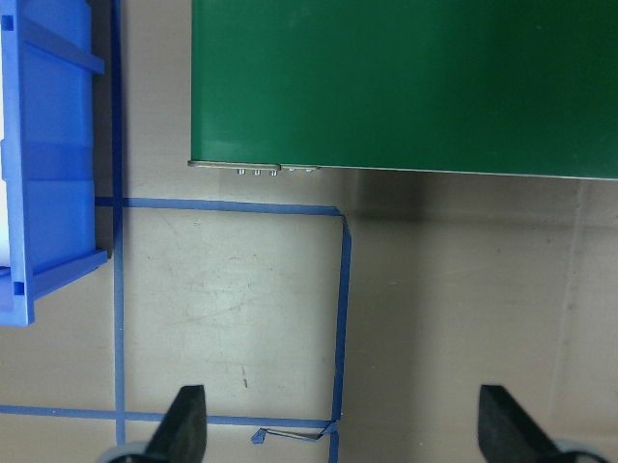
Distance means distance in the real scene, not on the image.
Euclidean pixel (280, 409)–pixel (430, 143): 33.2 cm
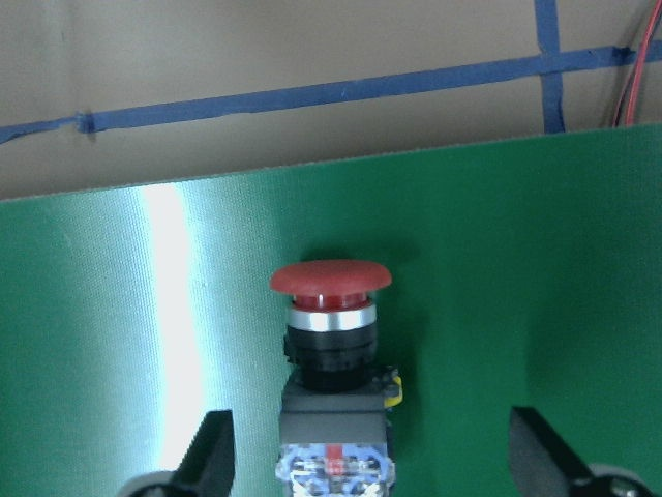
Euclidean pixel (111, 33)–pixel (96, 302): 15.1 cm
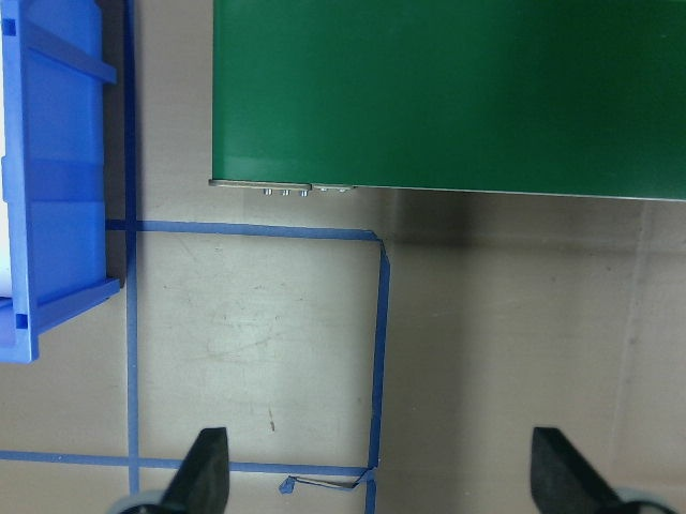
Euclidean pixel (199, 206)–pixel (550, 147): 30.3 cm
